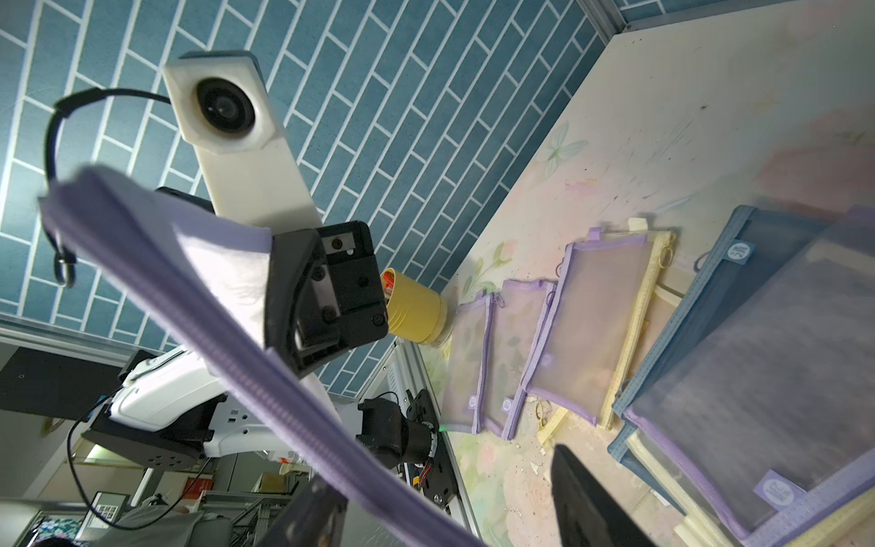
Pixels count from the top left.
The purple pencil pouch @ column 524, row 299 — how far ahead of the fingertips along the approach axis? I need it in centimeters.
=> The purple pencil pouch @ column 524, row 299: 36.8cm.
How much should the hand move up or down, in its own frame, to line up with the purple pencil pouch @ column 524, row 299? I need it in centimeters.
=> Go 15.7cm down.
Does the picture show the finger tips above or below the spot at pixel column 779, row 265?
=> The finger tips appear below the spot at pixel column 779, row 265 in the picture.
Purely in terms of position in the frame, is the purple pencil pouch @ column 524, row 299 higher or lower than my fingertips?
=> The purple pencil pouch @ column 524, row 299 is higher in the frame.
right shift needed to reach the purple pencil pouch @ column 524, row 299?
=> yep
